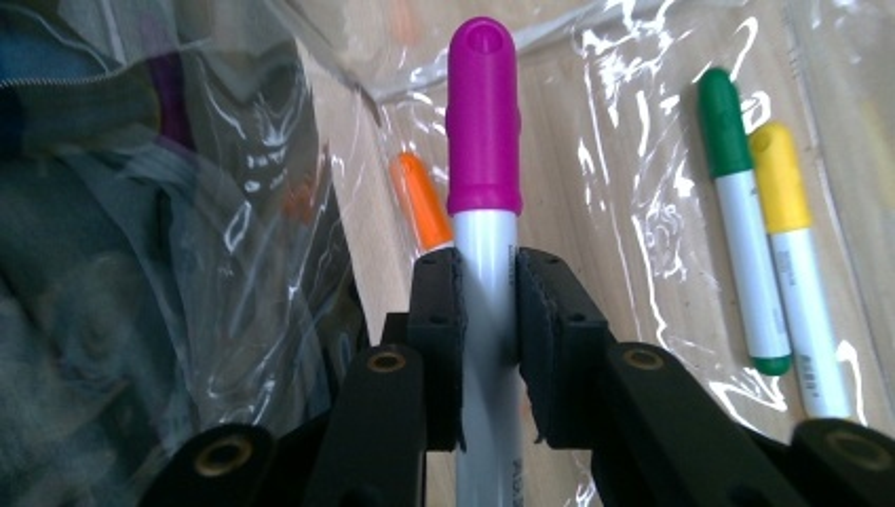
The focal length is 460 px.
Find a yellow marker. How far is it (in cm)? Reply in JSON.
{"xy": [792, 254], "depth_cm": 19.1}
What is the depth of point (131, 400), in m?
0.23
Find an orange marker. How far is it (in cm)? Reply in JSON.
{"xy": [419, 201], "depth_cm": 21.1}
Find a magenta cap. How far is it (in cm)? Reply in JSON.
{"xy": [482, 117], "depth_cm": 10.5}
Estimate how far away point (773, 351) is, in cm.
19.3
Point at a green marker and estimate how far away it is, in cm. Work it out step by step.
Pixel: (741, 212)
Edges: (711, 71), (773, 375)
Apparent size = sqrt((773 - 711)**2 + (375 - 71)**2) = 310 px
Real size ~ 13.3 cm
Distance = focal length * real size / apparent size = 460 * 13.3 / 310 = 19.7 cm
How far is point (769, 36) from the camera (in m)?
0.20
